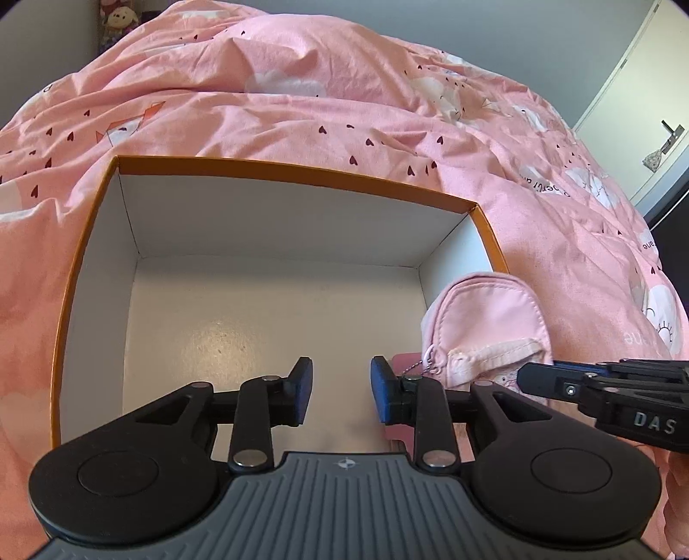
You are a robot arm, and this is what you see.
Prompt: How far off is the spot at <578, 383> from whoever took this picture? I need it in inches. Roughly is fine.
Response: 5

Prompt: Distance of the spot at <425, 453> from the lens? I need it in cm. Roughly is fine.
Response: 6

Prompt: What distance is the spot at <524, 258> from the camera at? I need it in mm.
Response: 314

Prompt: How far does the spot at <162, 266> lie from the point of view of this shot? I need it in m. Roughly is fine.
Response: 0.25

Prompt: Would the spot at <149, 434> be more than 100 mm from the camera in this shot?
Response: No.

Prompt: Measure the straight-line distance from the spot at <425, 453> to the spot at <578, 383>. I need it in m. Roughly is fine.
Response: 0.12

